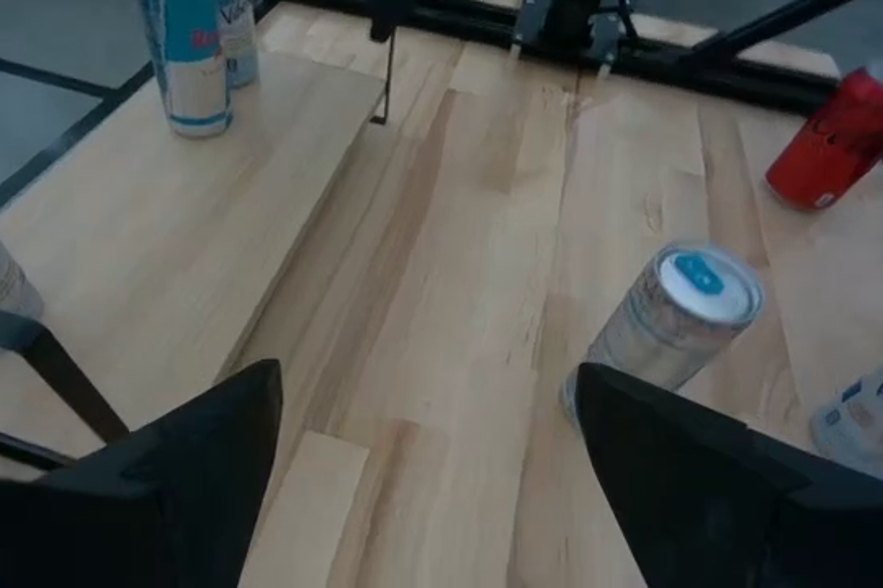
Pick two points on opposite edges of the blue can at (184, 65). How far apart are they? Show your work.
Physical span ≈ 5.0 cm
Edge pixels: (156, 70), (224, 60)
Span in pixels = sqrt((224 - 156)^2 + (70 - 60)^2) = 69 px
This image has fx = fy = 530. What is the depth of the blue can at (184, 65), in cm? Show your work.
Depth = focal length * physical span / span in pixels = 530 * 5.0 / 69 = 38.4 cm
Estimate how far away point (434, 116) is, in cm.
55.7
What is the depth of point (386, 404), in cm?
34.9
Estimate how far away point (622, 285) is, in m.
0.432
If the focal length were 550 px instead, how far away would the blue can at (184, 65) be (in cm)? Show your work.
Depth = focal length * physical span / span in pixels = 550 * 5.0 / 69 = 39.9 cm
